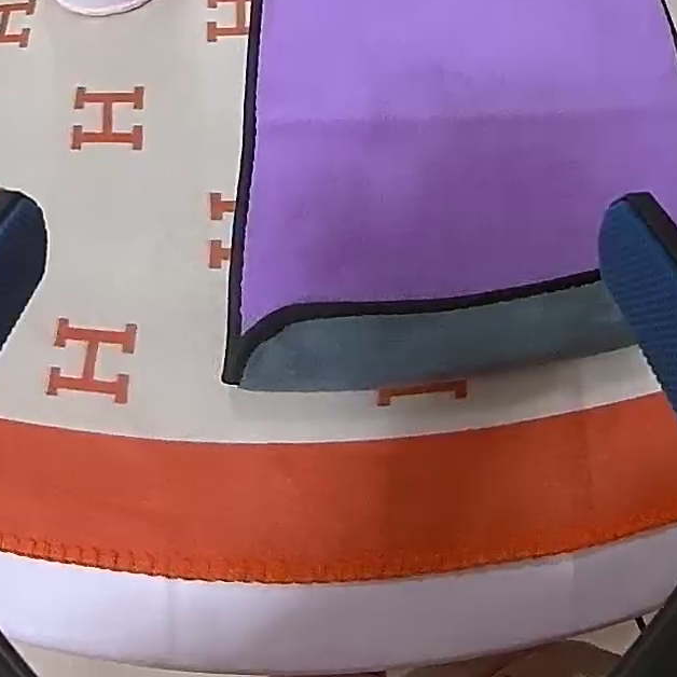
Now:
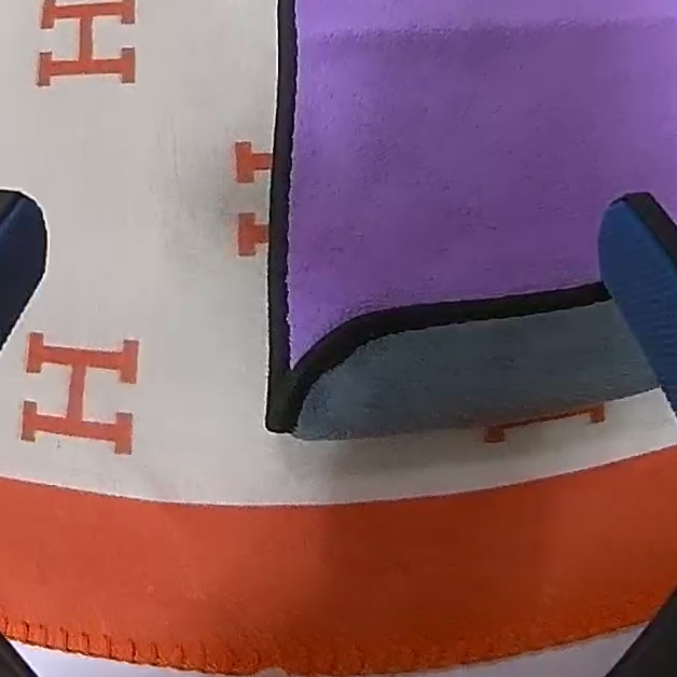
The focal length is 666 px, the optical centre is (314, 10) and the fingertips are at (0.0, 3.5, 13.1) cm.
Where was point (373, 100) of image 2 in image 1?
[300, 165]
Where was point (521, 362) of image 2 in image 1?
[404, 347]
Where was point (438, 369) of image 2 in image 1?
[342, 347]
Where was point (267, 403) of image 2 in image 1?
[223, 366]
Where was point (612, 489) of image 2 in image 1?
[482, 449]
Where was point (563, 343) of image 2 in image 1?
[437, 336]
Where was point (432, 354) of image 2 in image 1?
[338, 336]
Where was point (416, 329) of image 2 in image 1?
[326, 318]
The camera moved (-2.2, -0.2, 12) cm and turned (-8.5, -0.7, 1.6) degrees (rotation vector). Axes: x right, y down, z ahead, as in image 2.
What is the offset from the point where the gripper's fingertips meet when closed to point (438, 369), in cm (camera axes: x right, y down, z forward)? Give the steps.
Match in image 1: (342, 347)
Lens distortion: large, but it mostly cancels out here
With the camera's turn undone = (342, 347) rotated by (8.5, 0.7, -1.6) degrees = (356, 230)
Shift in y = 230 - 369 = -139 px
Pixels from centre = 230 - 10 = 220 px
Depth = (focal length × move down - pixels from centre × move ahead) / shift = (666 × (-0.2) - 220 × 12) / (-139) = (-133.2 - 2640) / (-139) = -2773.2 / (-139) = 20.0 cm
Right of the camera ≈ 4.2 cm
Down from the camera ≈ 12.2 cm
From the fingertips = (right, down, depth) - fingertips = (4.2, 12.2, 20.0) - (0.0, 3.5, 13.1) = (4.2, 8.7, 6.9) cm
Would the fingertips close on that exact spot? no
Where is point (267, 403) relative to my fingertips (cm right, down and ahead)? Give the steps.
Match in image 1: (223, 366)
Lens distortion: large, but it mostly cancels out here
With the camera's turn undone = (223, 366) rotated by (8.5, 0.7, -1.6) degrees = (245, 249)
Shift in y = 249 - 403 = -154 px
Pixels from centre = 249 - 10 = 239 px
Depth = (focal length × move down - pixels from centre × move ahead) / shift = (666 × (-0.2) - 239 × 12) / (-154) = (-133.2 - 2868) / (-154) = -3001.2 / (-154) = 19.5 cm
Right of the camera ≈ -1.6 cm
Down from the camera ≈ 13.2 cm
From the fingertips = (right, down, depth) - fingertips = (-1.6, 13.2, 19.5) - (0.0, 3.5, 13.1) = (-1.6, 9.7, 6.4) cm
Would the fingertips close on that exact spot? no
